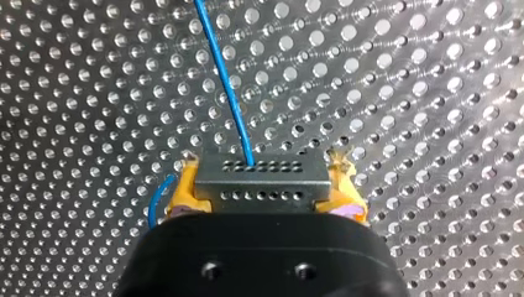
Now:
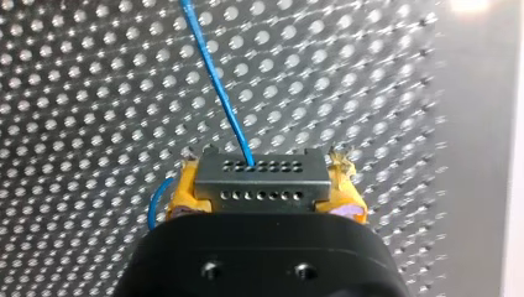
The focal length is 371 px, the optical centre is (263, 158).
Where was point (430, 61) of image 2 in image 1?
out of view
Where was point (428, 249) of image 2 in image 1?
out of view
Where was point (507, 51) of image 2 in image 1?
out of view
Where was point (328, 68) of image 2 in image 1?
out of view
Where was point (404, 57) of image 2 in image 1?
out of view
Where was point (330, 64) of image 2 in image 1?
out of view
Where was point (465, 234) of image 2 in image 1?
out of view
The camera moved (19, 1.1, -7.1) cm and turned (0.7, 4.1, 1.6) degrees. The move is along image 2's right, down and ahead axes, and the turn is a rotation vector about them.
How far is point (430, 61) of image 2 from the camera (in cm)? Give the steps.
Match in image 1: out of view, so can't triangulate
Estimated depth ≈ 29.4 cm
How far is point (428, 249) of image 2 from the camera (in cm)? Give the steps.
Match in image 1: out of view, so can't triangulate
Estimated depth ≈ 35.1 cm
